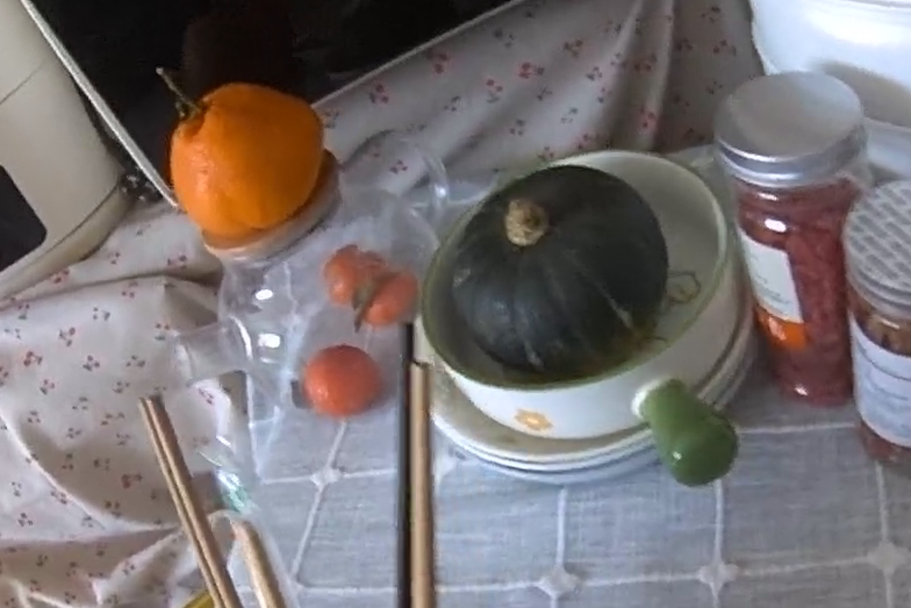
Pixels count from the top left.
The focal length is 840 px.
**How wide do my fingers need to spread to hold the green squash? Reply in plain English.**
Roughly 0.096 m.

